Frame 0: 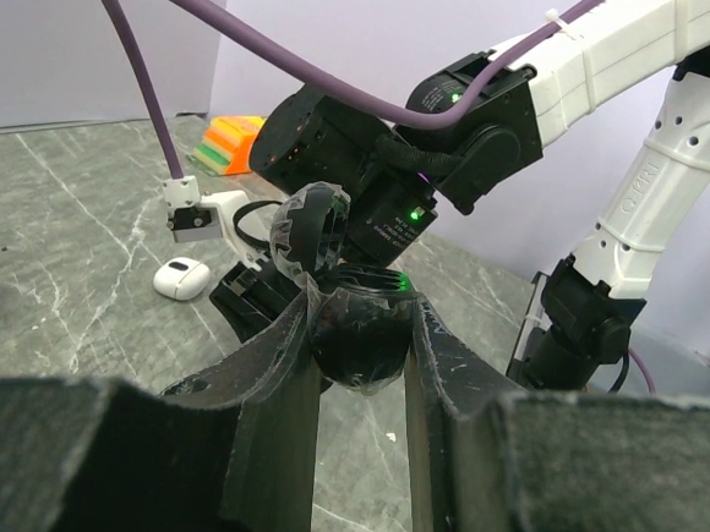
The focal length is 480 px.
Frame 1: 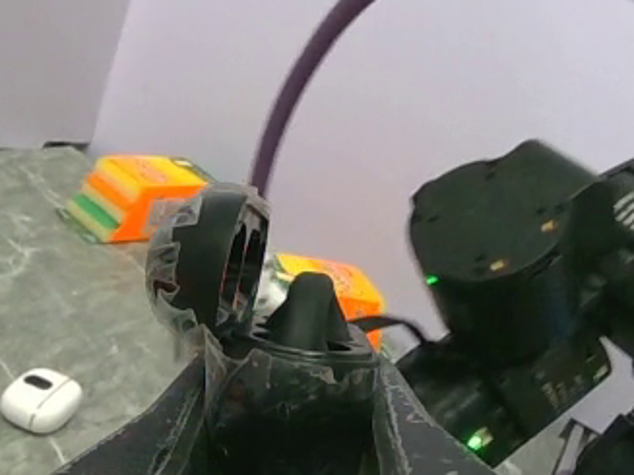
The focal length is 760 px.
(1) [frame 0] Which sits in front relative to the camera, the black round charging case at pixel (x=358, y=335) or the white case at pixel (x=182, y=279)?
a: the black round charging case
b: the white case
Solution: a: the black round charging case
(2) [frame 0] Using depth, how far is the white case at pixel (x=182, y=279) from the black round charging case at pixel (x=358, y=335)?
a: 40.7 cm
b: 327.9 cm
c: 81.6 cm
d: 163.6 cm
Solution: a: 40.7 cm
